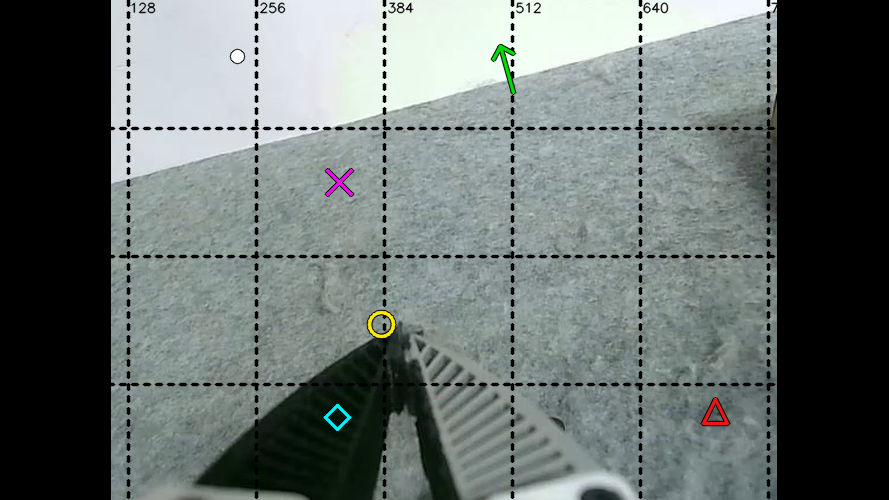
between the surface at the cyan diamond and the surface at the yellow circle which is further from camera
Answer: surface at the yellow circle
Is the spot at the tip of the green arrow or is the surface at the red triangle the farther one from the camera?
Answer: spot at the tip of the green arrow
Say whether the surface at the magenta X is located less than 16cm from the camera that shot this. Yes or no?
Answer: no
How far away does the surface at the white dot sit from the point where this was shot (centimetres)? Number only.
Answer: 40.9
